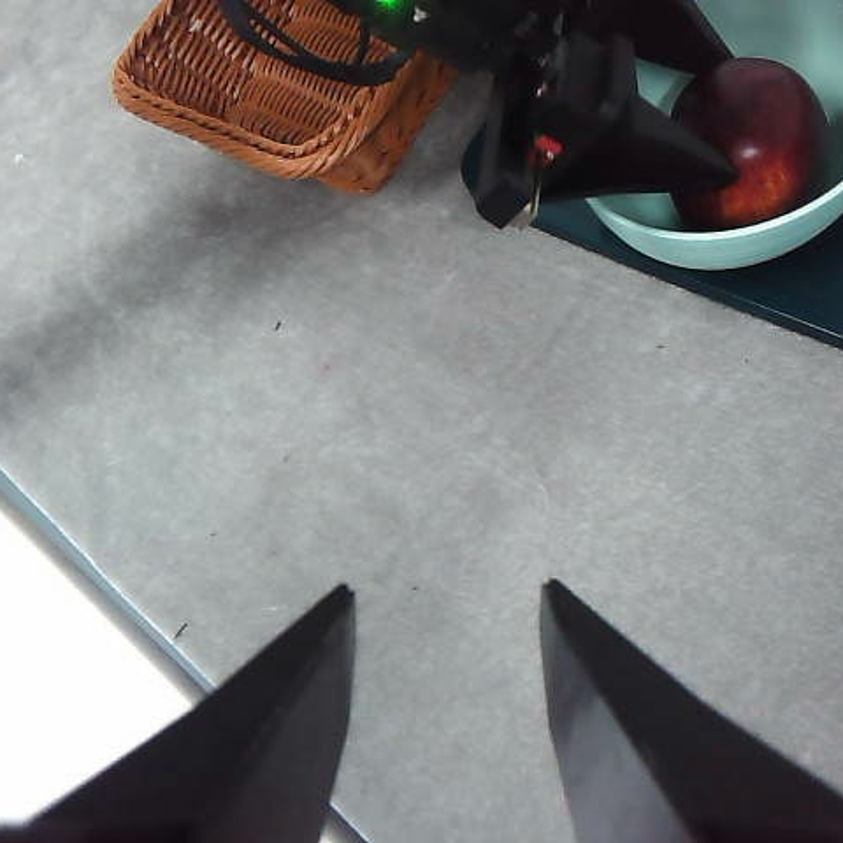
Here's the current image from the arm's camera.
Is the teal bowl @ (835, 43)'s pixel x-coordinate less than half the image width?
No.
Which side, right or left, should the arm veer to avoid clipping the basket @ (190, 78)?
Right.
